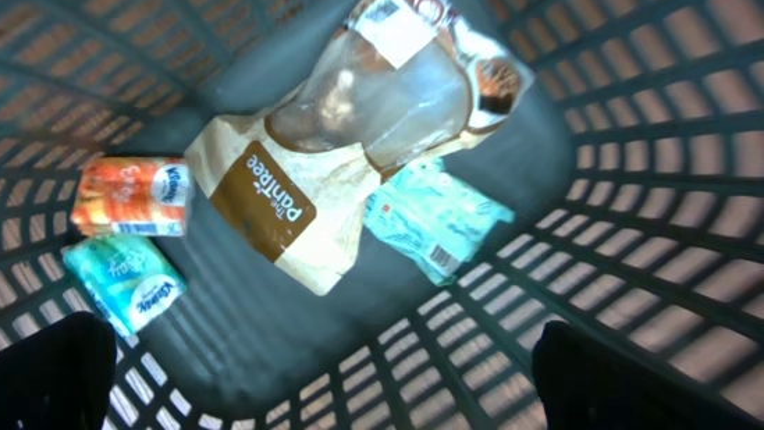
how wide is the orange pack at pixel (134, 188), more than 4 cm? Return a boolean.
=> true
